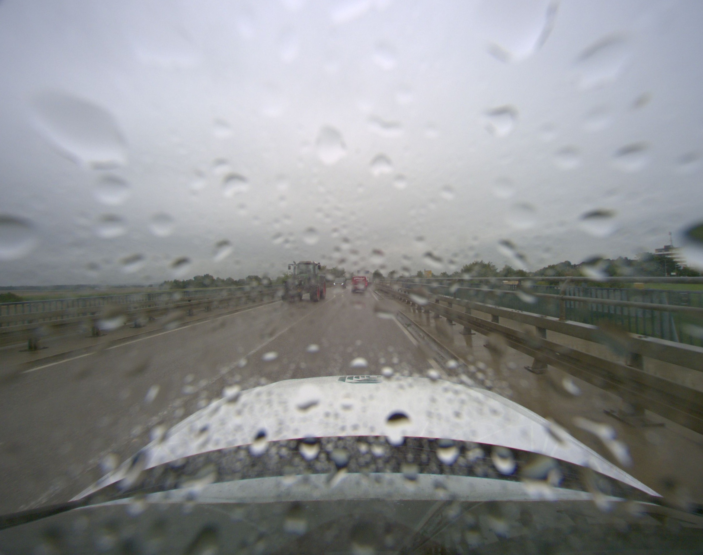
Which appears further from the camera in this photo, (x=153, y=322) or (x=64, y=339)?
(x=153, y=322)

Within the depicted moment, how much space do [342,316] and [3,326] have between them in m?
8.28

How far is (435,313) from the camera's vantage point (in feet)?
30.4

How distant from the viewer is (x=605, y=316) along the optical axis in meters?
5.63

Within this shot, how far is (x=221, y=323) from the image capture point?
30.4 feet

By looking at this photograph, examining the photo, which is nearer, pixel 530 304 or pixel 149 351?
pixel 149 351

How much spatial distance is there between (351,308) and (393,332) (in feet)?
19.9

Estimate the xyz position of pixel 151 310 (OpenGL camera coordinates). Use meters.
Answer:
(-6.80, -1.12, -8.72)

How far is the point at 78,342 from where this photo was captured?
6.32m

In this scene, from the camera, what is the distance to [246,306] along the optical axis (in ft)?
48.4

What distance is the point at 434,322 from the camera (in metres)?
8.04

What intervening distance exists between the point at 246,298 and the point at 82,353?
10.3 m

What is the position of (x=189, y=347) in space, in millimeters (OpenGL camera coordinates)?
(-3751, -1591, -5911)

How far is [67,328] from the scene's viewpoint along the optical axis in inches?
243

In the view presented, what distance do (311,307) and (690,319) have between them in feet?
41.1

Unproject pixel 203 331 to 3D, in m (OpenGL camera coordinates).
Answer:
(-4.50, -1.62, -7.74)

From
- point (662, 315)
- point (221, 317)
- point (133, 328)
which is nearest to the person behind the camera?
point (662, 315)

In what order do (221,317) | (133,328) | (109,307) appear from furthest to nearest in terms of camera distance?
(221,317), (133,328), (109,307)

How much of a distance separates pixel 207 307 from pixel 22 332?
7.09m

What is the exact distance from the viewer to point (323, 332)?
24.2 feet

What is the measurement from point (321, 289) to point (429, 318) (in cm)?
1181

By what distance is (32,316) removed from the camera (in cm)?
575

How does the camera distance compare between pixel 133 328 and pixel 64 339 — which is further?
pixel 133 328
